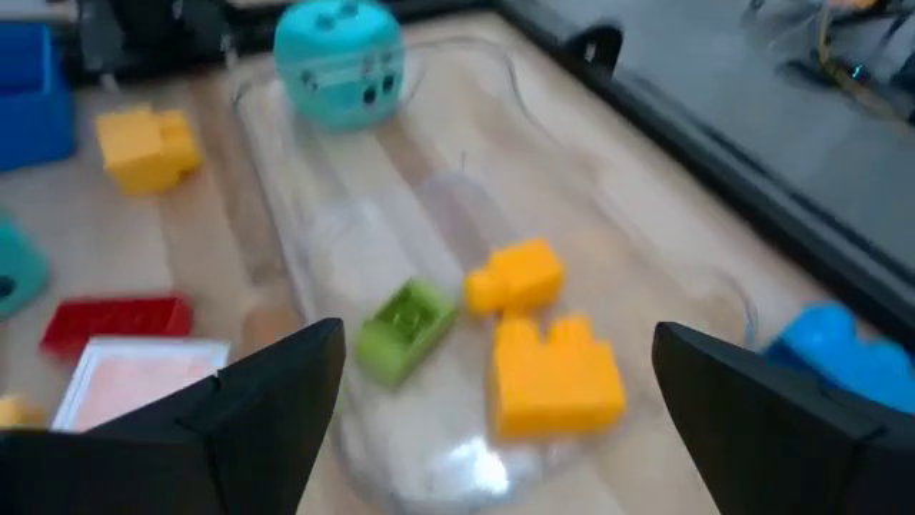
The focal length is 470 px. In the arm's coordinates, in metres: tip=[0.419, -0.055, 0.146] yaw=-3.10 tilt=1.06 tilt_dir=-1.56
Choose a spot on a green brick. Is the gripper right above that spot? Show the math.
Green brick: pixel (405, 325)
Where the gripper would land: (465, 502)
Error right in the picture ≈ -0.035 m
Error up in the picture ≈ 0.085 m
Picture right, in the arm's axes = (cos(yaw), sin(yaw)) = (cos(-3.10), sin(-3.10)) = (-0.999, -0.042)
Picture up, in the arm's axes = (-sin(yaw), cos(yaw)) = (0.042, -0.999)
Move = error right × picture right + error up × picture up = -0.035 × (-0.999, -0.042) + 0.085 × (0.042, -0.999) = (0.039, -0.083) m
Goal = tip + move = (0.419, -0.055) + (0.039, -0.083) = (0.458, -0.138) m
Length of the move = √(0.039² + (-0.083)²) = 0.092 m
Lined up (within 0.02 m)? 0.092 ≥ 0.02, so no
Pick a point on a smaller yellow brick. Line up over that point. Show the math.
Smaller yellow brick: pixel (516, 275)
Where the gripper would land: (465, 502)
Error right in the picture ≈ 0.030 m
Error up in the picture ≈ 0.115 m
Picture right, in the arm's axes = (cos(yaw), sin(yaw)) = (cos(-3.10), sin(-3.10)) = (-0.999, -0.042)
Picture up, in the arm's axes = (-sin(yaw), cos(yaw)) = (0.042, -0.999)
Move = error right × picture right + error up × picture up = 0.030 × (-0.999, -0.042) + 0.115 × (0.042, -0.999) = (-0.025, -0.116) m
Goal = tip + move = (0.419, -0.055) + (-0.025, -0.116) = (0.394, -0.171) m
Length of the move = √((-0.025)² + (-0.116)²) = 0.119 m
Lined up before moving (within 0.02 m)? 0.119 ≥ 0.02, so no
